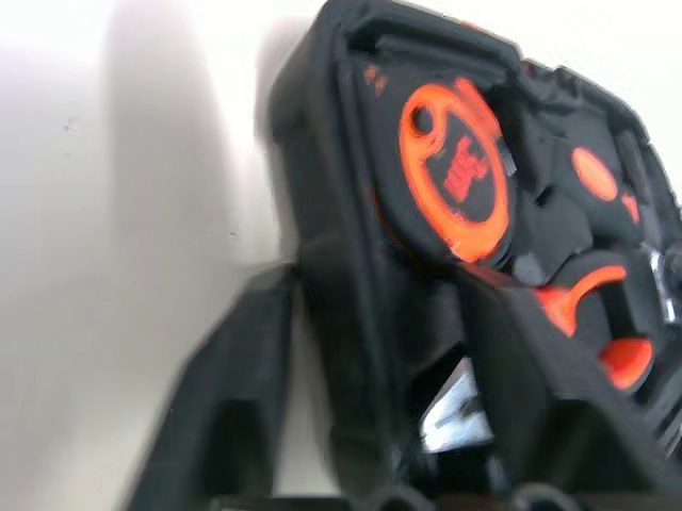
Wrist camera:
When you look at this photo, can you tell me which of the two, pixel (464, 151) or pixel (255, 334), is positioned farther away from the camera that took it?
Probably pixel (464, 151).
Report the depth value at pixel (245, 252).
Maybe 9.6cm.
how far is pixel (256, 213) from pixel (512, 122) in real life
Around 9.6cm, point to point.
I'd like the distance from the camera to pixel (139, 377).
It's 8.1cm away.
